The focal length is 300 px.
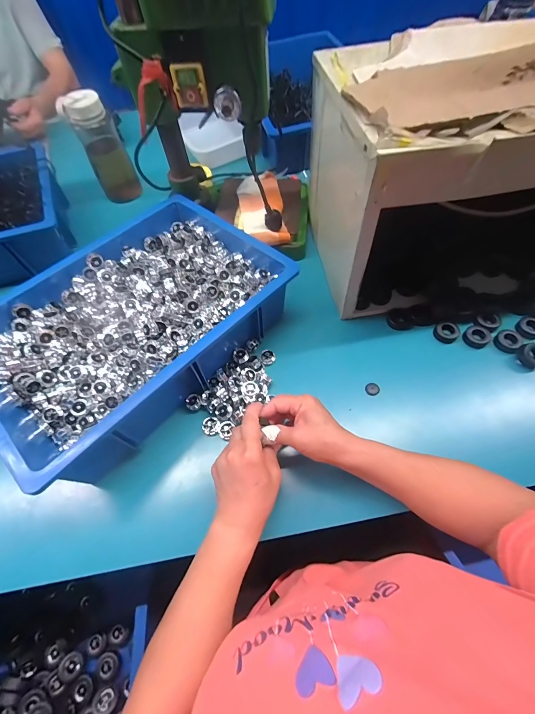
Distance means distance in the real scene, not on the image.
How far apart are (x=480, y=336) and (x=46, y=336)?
702 mm

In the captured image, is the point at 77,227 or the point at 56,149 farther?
the point at 56,149

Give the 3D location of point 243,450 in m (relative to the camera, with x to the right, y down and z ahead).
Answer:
(-0.027, 0.104, 0.341)

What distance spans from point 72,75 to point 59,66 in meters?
0.044

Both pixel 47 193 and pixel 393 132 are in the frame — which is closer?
pixel 393 132

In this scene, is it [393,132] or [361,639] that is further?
[393,132]

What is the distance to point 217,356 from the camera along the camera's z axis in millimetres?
489

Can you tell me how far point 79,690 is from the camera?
0.510m

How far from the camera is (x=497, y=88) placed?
39.8 centimetres

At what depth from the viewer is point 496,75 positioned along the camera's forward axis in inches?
16.02

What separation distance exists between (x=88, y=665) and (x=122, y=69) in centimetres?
98.7

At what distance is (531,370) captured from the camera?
49.0 cm

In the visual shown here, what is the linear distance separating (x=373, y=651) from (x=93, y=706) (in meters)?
0.573

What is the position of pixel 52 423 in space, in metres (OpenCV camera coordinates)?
(-0.307, 0.095, 0.435)

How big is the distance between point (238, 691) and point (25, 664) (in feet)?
1.874

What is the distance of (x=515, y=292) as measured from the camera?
556 mm

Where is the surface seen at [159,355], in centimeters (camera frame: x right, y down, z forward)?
(-15.9, -0.3, 44.9)

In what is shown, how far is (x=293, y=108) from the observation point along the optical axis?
925 mm

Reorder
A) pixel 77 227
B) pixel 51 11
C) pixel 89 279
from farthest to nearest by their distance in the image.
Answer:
pixel 51 11 → pixel 77 227 → pixel 89 279

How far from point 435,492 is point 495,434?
0.236 m

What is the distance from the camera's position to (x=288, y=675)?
20.8 cm

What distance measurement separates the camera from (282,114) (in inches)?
37.63

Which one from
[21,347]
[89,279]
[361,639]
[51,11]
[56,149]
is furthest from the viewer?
[51,11]
